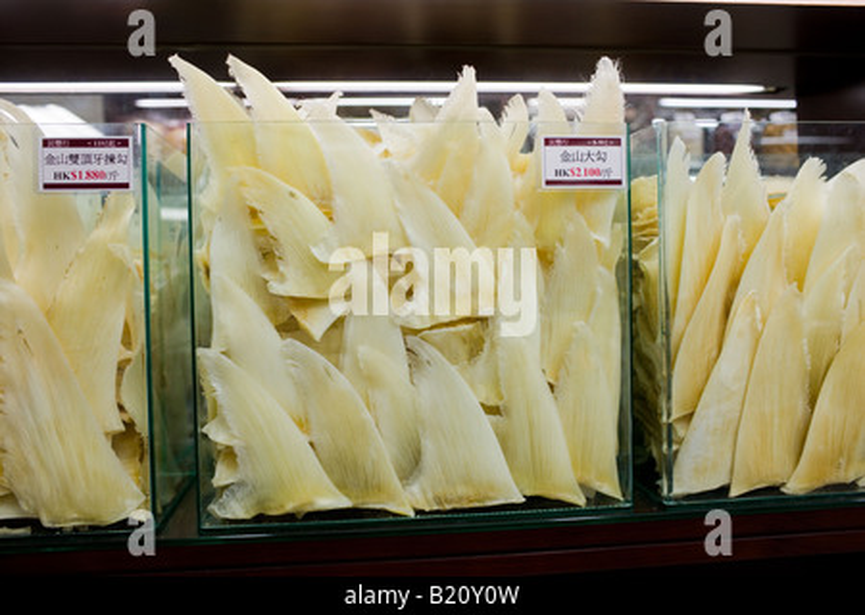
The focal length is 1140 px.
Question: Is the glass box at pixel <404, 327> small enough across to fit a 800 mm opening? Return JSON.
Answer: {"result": true}

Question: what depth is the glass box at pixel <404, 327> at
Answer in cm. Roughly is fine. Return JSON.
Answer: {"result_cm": 110}

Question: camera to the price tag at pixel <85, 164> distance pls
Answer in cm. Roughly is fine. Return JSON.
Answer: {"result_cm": 108}

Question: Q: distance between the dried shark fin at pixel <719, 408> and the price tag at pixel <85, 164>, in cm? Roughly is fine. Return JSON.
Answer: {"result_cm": 66}

